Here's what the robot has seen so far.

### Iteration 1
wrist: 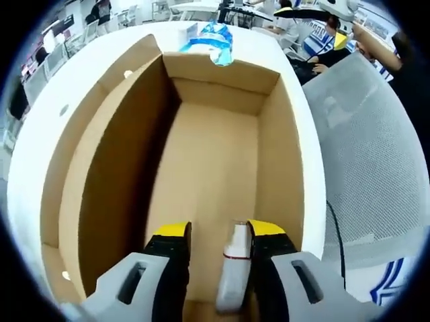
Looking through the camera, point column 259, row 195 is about 16.2 cm away.

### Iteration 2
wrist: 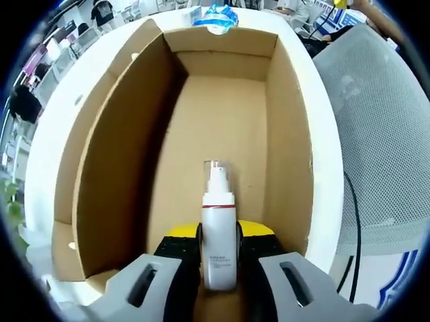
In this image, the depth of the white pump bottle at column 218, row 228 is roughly 10.1 cm.
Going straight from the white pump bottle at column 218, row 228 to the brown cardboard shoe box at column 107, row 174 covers 10.7 cm.
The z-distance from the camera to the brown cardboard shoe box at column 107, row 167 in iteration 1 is 8.9 cm.
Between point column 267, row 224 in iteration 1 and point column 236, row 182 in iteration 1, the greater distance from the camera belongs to point column 236, row 182 in iteration 1.

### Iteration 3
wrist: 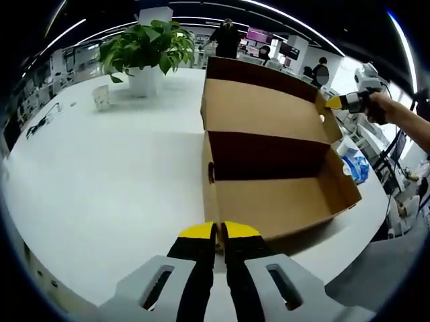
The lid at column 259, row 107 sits 24.2 cm from the camera.
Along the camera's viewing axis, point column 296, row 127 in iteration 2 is 9.1 cm out.
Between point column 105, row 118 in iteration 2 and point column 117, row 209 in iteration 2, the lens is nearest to point column 105, row 118 in iteration 2.
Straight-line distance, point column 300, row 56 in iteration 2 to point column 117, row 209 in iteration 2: 45.0 cm.
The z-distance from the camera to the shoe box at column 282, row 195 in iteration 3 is 22.0 cm.
